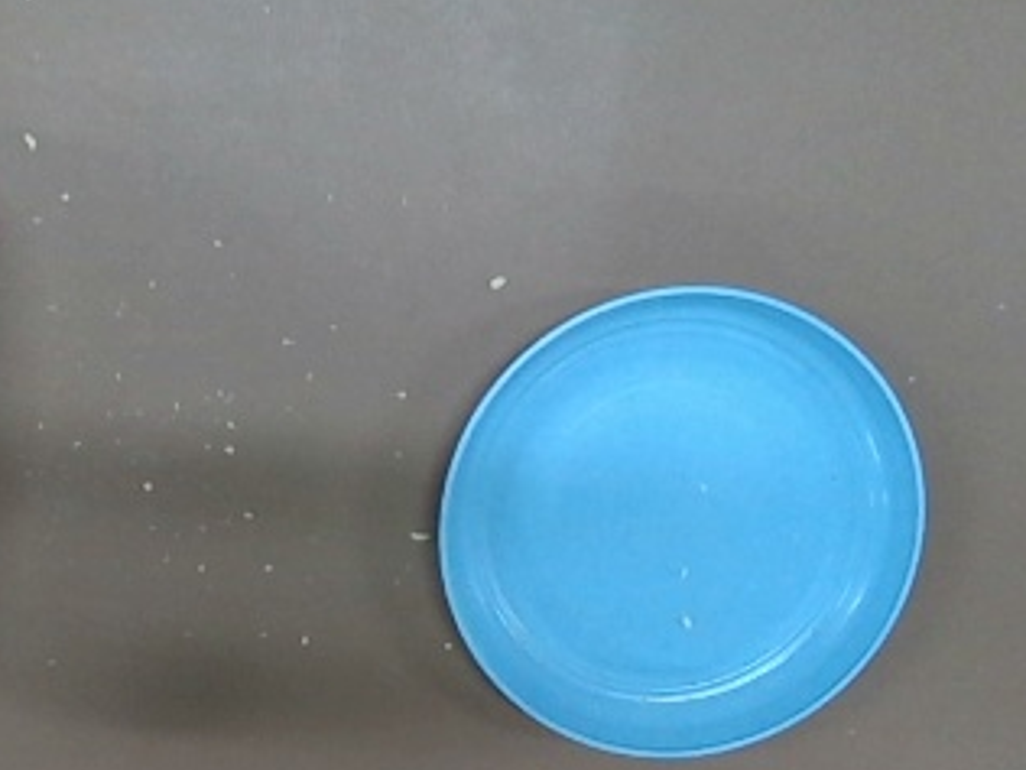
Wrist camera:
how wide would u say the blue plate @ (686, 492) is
~20 centimetres
